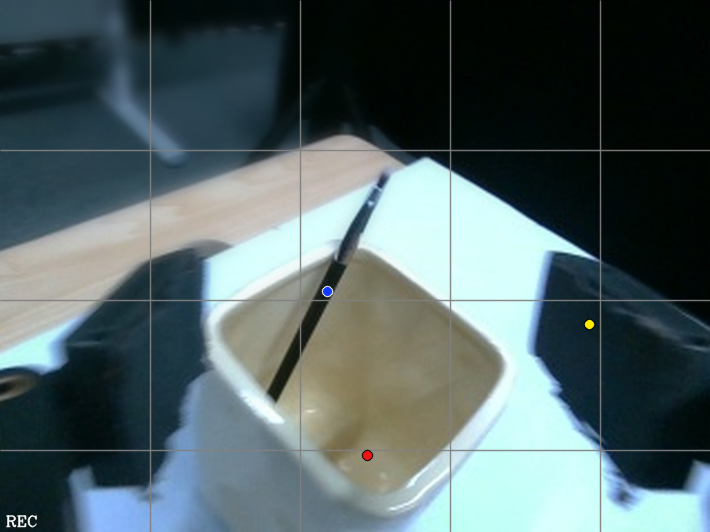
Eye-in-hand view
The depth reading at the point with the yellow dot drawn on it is 8.4 cm.
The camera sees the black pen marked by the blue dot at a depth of 18.2 cm.
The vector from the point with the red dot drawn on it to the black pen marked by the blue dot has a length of 10.1 cm.
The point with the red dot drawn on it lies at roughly 23.6 cm from the camera.
